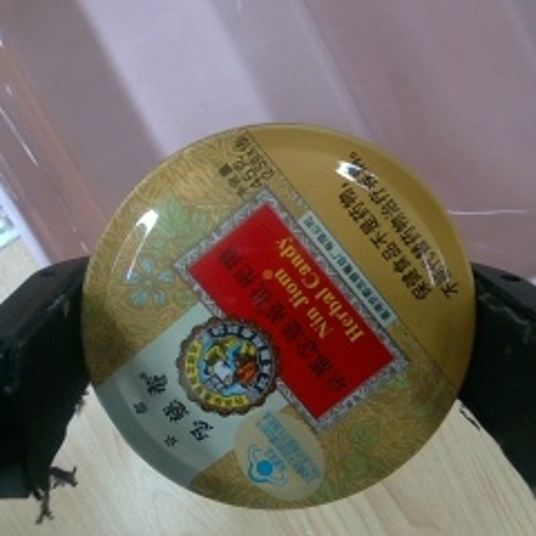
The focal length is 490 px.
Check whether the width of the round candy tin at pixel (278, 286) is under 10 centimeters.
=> Yes
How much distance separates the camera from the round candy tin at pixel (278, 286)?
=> 8 centimeters
